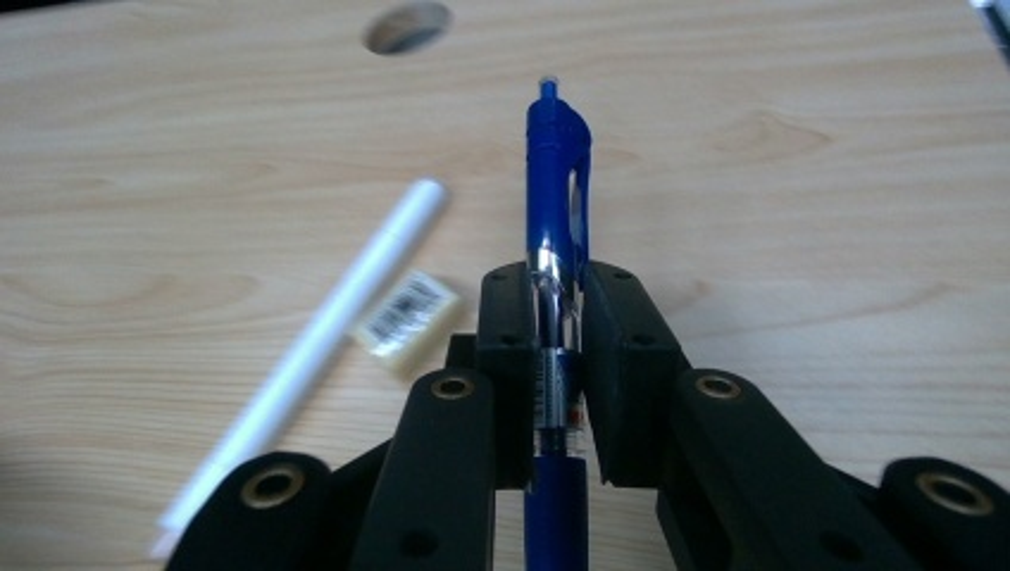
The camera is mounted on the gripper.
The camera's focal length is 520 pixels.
In reality, the small eraser is 30 millimetres wide.
For the white marker versus the blue pen, the deeper object is the white marker.
